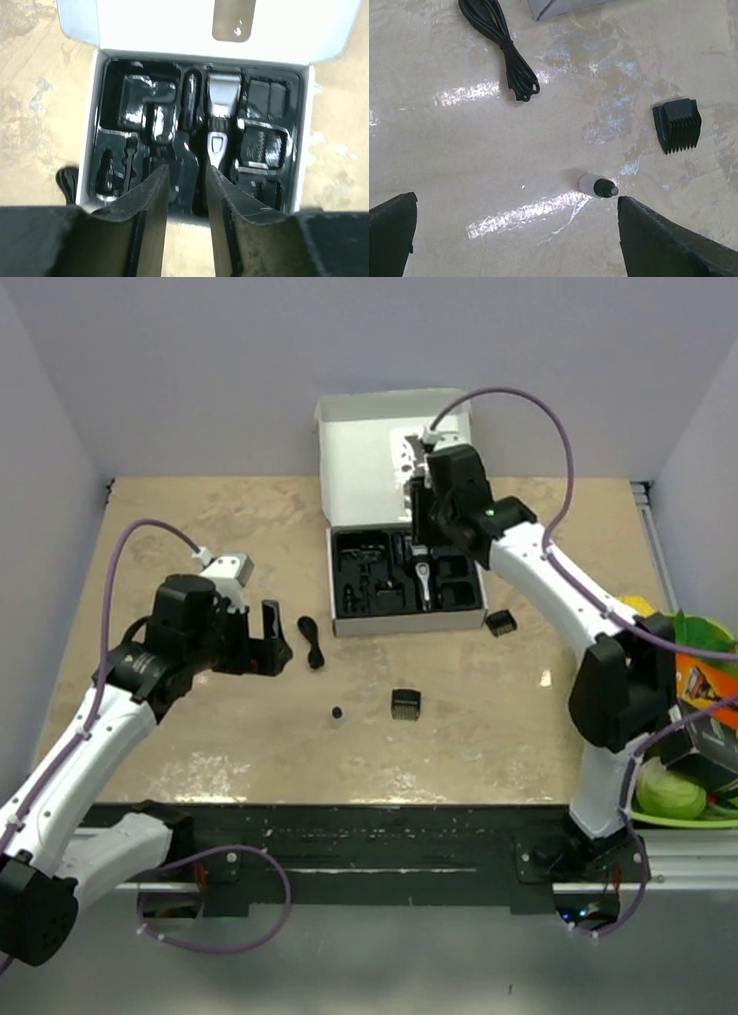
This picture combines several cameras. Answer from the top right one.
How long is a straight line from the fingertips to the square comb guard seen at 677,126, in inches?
10.2 in

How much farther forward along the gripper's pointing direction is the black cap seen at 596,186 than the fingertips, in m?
0.094 m

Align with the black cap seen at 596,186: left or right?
Right

